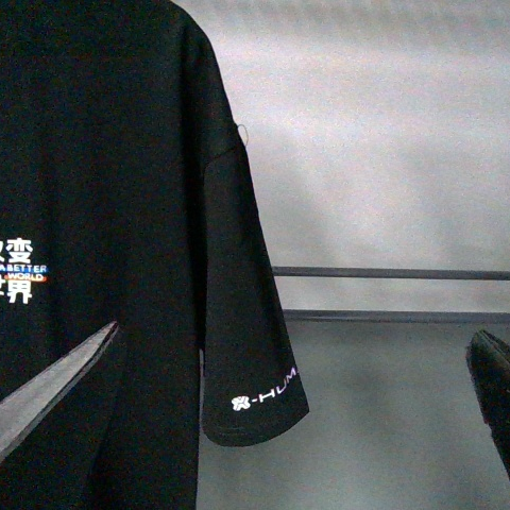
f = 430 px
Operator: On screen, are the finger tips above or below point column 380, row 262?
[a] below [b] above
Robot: a
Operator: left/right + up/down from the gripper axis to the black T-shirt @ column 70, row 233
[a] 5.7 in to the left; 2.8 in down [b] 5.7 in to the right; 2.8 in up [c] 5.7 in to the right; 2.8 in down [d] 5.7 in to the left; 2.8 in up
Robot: a
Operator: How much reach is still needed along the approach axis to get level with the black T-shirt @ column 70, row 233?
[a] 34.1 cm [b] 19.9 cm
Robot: b
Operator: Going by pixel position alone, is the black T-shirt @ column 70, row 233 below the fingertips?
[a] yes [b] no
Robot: b
